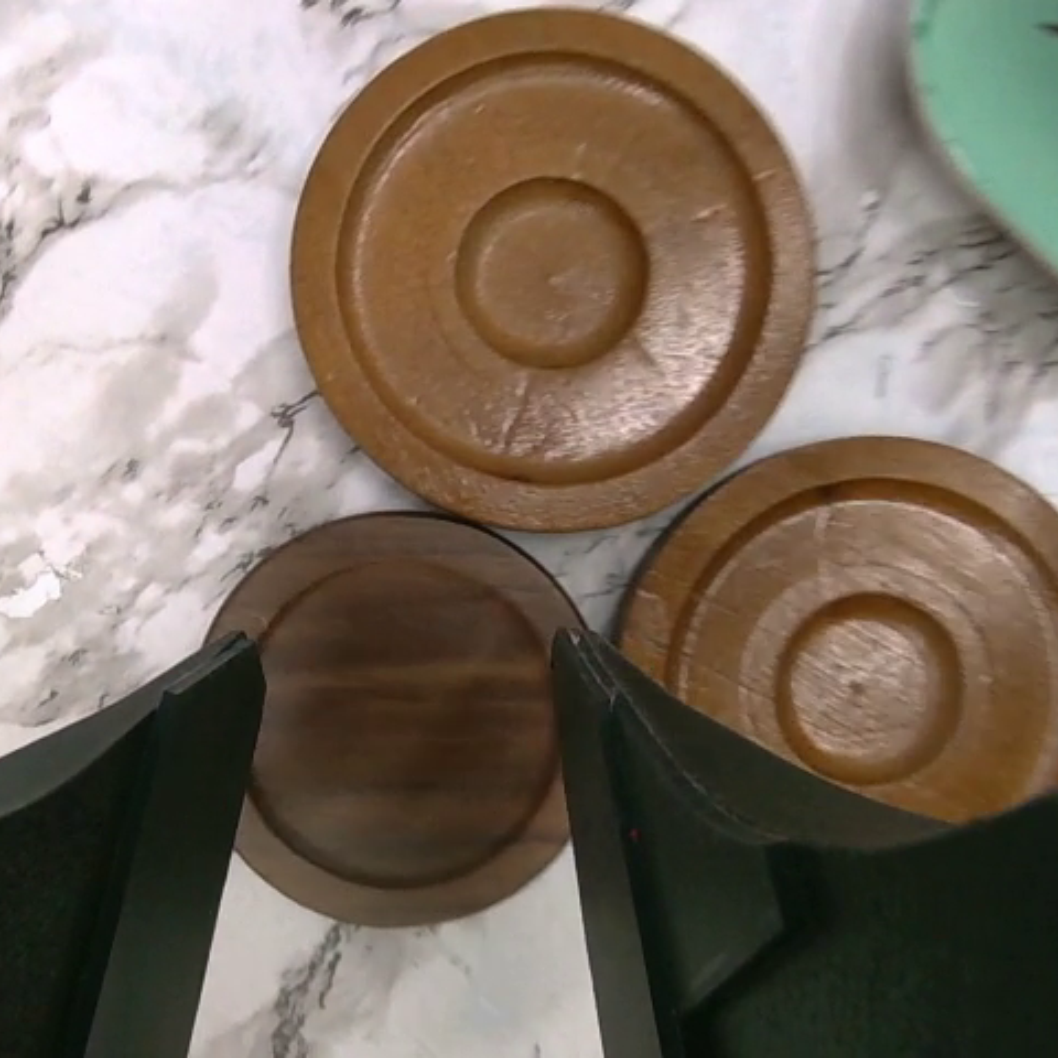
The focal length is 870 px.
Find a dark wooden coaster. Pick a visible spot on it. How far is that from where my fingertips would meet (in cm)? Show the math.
Where the fingertips would meet: at (404, 648), depth ≈ 14.9 cm
Dark wooden coaster: at (554, 263), depth ≈ 18.6 cm
Ahead = object depth - fingertip depth = 18.6 - 14.9 = 3.7 cm
Right of the fingertips ≈ 3.0 cm
Down from the fingertips ≈ -7.8 cm
Distance = sqrt(ahead^2 + right^2 + down^2) = sqrt(3.7^2 + 3.0^2 + (-7.8)^2) = 9.1 cm
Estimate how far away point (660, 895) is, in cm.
8.0
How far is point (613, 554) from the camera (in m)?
0.191
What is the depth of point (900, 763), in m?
0.185
